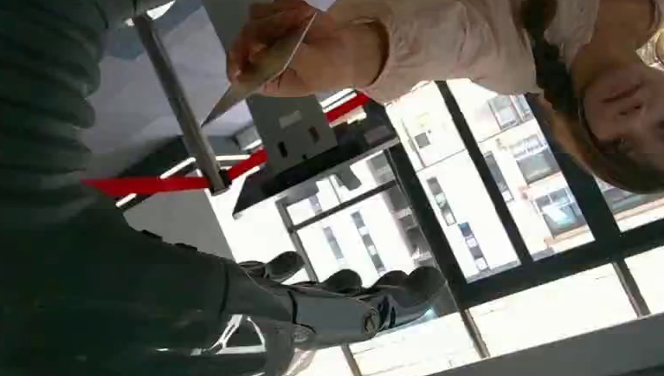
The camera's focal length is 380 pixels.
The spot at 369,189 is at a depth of 359 cm.
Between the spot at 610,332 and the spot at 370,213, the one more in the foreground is the spot at 610,332.
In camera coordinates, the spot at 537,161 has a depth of 310 cm.
